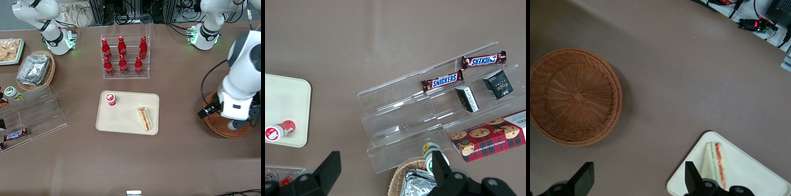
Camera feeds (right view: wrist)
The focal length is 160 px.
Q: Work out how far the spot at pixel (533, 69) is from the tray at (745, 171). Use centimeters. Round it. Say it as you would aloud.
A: seventy-five centimetres
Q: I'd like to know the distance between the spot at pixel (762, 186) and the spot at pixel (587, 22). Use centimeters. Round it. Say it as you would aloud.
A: eighty centimetres
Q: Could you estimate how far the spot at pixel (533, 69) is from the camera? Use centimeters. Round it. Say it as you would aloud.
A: forty-five centimetres
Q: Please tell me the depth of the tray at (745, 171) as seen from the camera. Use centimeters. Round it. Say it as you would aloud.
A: fifty-four centimetres
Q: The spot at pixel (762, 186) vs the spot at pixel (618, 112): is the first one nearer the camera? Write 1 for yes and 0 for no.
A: 0
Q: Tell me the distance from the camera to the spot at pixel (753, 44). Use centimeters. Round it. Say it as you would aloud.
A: fifty-one centimetres
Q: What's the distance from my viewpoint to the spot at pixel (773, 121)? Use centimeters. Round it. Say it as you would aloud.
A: fifty-three centimetres
